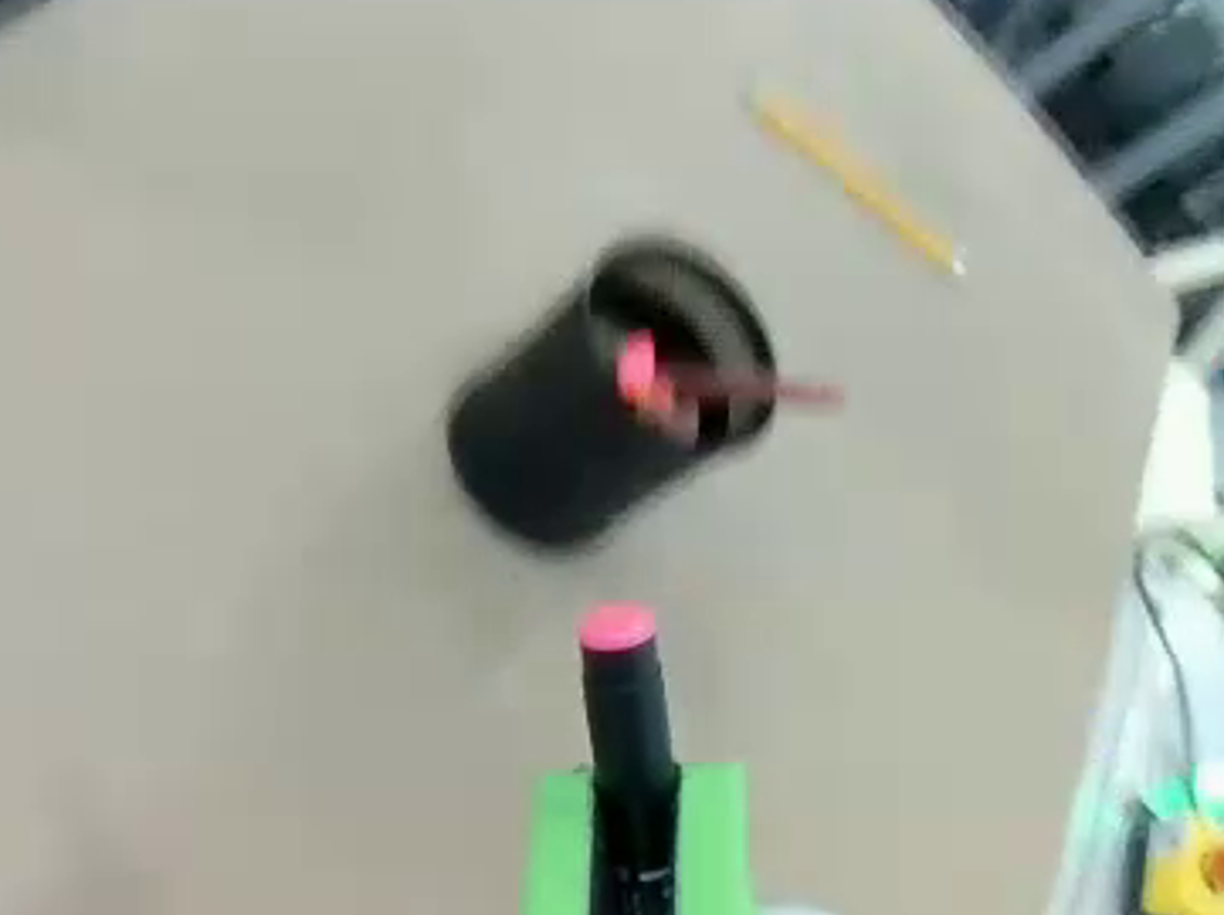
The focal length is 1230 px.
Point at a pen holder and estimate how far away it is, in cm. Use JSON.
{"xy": [554, 455], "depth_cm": 42.7}
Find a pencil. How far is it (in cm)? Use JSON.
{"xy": [781, 116], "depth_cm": 67.2}
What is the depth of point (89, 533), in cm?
37.5
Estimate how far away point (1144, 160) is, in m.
2.344
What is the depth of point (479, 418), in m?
0.452
